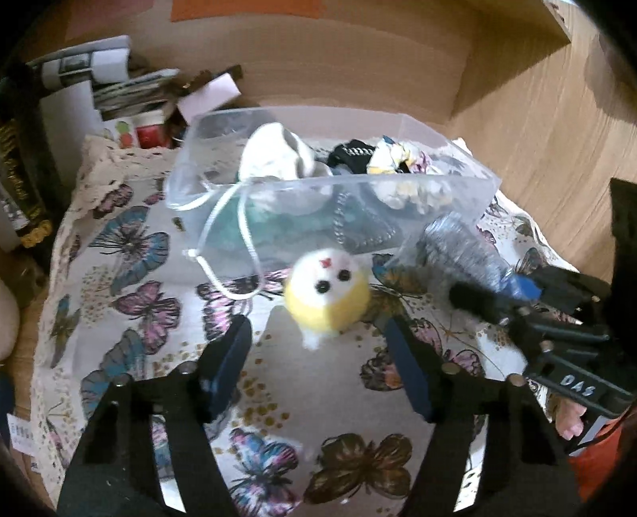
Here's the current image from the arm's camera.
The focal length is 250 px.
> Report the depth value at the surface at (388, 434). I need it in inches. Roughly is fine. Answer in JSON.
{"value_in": 4}
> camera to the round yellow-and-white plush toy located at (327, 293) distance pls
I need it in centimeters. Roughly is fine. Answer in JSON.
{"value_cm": 13}
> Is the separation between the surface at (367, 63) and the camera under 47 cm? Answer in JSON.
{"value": true}
